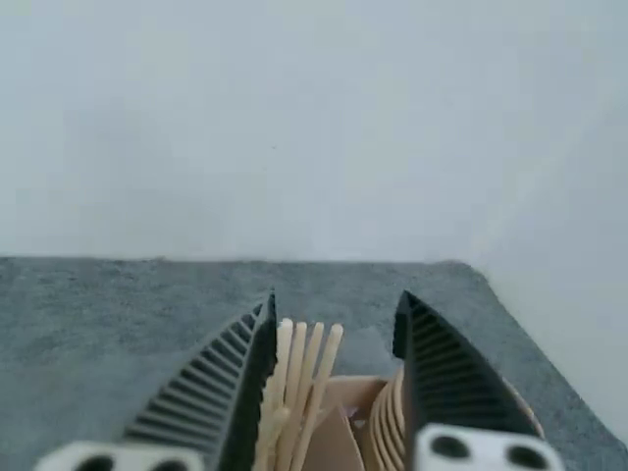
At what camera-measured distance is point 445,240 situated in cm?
66.7

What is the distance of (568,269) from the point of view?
60.3 centimetres

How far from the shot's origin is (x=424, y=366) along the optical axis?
9.6cm

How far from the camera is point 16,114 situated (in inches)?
12.01

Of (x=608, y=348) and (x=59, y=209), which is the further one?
(x=608, y=348)

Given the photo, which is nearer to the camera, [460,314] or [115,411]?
[115,411]

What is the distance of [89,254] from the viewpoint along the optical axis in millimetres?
411

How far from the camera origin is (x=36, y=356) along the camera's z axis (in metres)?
0.323

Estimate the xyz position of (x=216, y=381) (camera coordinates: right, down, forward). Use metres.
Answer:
(-0.020, 0.030, 0.092)

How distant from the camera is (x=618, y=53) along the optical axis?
20.86 inches

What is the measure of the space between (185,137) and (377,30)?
0.609 ft

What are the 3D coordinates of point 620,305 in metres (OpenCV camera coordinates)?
(0.380, 0.086, 0.548)

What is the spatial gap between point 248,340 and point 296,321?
0.366 metres

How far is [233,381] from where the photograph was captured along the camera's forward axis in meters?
0.092

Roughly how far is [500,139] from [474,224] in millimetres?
153

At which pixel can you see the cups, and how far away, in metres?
[390,417], 0.199 metres

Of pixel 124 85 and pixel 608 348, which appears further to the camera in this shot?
pixel 608 348

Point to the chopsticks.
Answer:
(299, 377)

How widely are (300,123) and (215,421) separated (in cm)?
35.5
